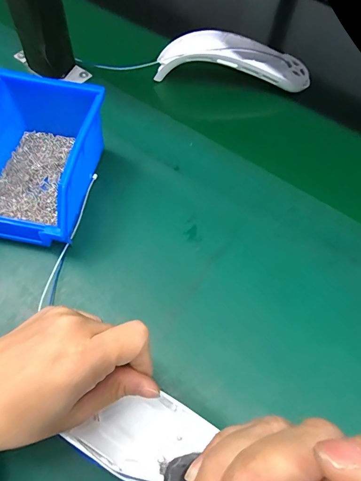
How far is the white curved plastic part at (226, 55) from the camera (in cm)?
42.5
